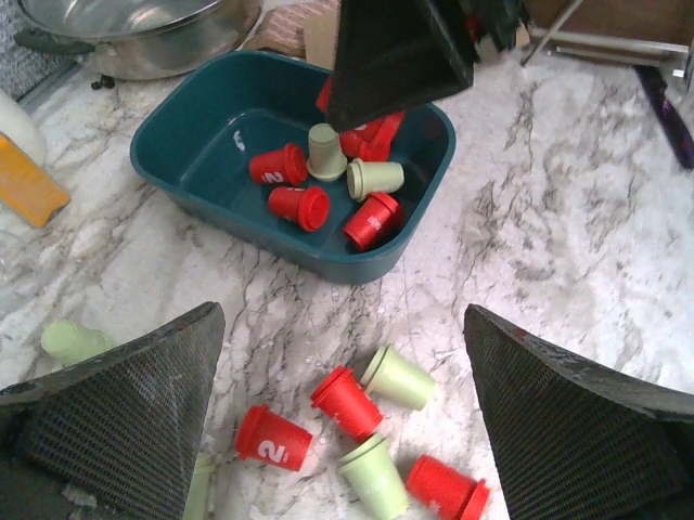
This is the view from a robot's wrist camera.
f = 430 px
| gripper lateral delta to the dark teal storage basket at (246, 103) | 9.4 cm to the left |
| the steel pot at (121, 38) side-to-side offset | 20.4 cm to the left |
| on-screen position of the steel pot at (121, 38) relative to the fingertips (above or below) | above |
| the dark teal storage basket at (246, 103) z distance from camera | 42.5 cm |
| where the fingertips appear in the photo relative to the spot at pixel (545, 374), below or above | above |
